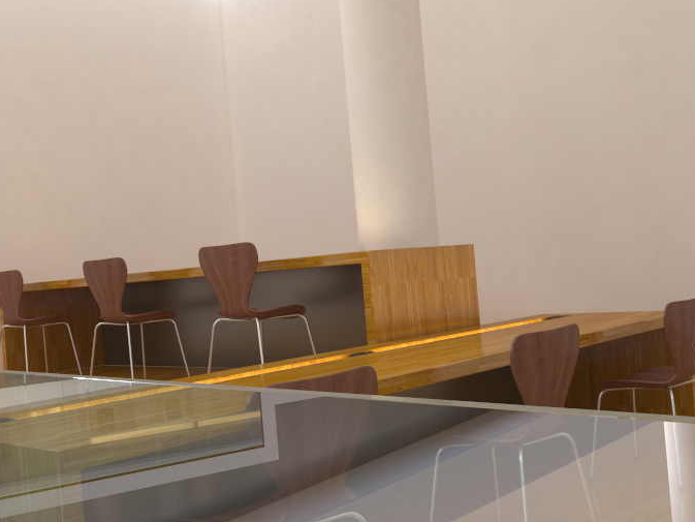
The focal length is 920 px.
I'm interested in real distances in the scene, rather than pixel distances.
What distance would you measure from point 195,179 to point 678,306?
5.05 m

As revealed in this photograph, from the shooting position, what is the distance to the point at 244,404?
1219mm

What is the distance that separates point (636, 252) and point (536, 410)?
198 inches

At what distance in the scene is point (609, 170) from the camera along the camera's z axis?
5747 millimetres

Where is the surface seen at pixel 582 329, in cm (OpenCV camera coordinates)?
(93, 27, 363)

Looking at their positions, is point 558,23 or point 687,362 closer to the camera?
point 687,362

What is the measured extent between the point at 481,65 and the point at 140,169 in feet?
9.34

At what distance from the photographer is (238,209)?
26.5 ft

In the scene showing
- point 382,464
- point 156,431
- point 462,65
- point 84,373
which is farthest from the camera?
point 462,65

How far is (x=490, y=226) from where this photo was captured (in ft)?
20.8

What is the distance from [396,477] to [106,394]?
65 centimetres

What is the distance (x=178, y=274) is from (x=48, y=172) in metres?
2.62

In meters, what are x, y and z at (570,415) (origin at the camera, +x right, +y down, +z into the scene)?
(0.21, 0.14, 0.86)

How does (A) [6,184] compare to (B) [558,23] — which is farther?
(A) [6,184]

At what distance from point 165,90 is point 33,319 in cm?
284

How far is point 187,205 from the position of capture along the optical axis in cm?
768

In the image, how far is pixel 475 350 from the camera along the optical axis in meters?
3.12

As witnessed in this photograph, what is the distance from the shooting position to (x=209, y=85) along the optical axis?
7937mm

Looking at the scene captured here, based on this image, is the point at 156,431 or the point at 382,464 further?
the point at 156,431

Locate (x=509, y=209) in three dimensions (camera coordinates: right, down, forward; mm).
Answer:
(1096, -350, 6235)

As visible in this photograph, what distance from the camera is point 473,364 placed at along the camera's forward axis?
290 centimetres

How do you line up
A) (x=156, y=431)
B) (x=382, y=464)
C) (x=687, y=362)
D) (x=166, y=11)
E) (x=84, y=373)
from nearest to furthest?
(x=382, y=464)
(x=156, y=431)
(x=687, y=362)
(x=84, y=373)
(x=166, y=11)

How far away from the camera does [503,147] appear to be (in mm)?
6244
